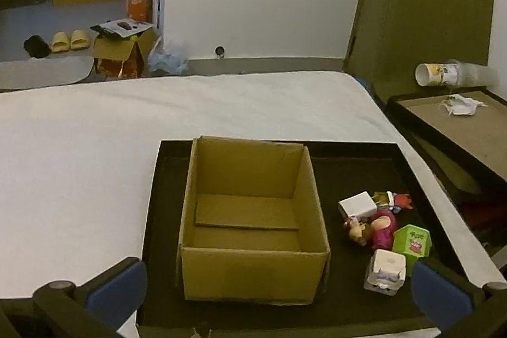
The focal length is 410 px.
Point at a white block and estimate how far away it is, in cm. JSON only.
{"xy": [357, 206], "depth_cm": 57.1}
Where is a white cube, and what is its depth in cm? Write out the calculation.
Pixel: (387, 271)
Edges: (381, 294), (391, 251)
Span in pixels = √((391 − 381)² + (294 − 251)²) = 44 px
Physical span ≈ 5.4 cm
Depth = focal length × physical span / span in pixels = 410 × 5.4 / 44 = 50.3 cm
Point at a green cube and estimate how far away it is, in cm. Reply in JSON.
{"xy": [413, 239], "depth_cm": 50.0}
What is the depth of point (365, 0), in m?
1.75
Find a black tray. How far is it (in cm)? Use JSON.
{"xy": [281, 320], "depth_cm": 43.5}
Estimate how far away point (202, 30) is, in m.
1.71
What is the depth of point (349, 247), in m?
0.54
